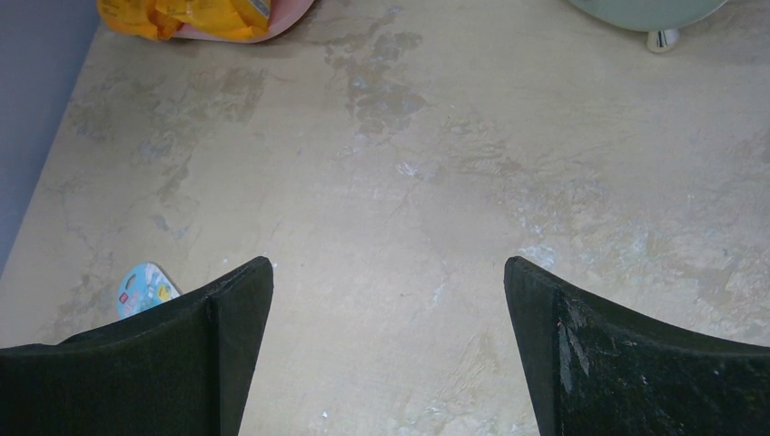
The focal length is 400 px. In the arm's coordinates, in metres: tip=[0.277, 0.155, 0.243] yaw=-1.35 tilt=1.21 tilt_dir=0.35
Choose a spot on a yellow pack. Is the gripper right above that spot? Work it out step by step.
Yellow pack: pixel (231, 18)
Where the gripper would land: (476, 311)
Error right in the picture ≈ -0.245 m
Error up in the picture ≈ 0.332 m
Picture right, in the arm's axes = (cos(yaw), sin(yaw)) = (cos(-1.35), sin(-1.35)) = (0.219, -0.976)
Picture up, in the arm's axes = (-sin(yaw), cos(yaw)) = (0.976, 0.219)
Move = error right × picture right + error up × picture up = -0.245 × (0.219, -0.976) + 0.332 × (0.976, 0.219) = (0.270, 0.312) m
New position = tip + move = (0.277, 0.155) + (0.270, 0.312) = (0.547, 0.467) m
Length of the move = √(0.270² + 0.312²) = 0.413 m
Lined up (within 0.02 m)? 0.413 ≥ 0.02, so no
